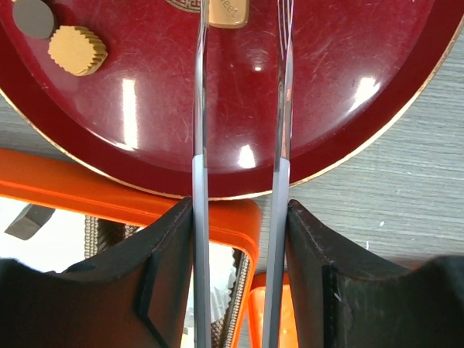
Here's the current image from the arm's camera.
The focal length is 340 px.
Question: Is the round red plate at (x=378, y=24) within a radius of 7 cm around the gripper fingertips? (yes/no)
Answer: no

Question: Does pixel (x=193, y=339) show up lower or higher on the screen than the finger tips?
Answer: lower

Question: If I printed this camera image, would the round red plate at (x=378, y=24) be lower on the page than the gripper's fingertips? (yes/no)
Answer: no

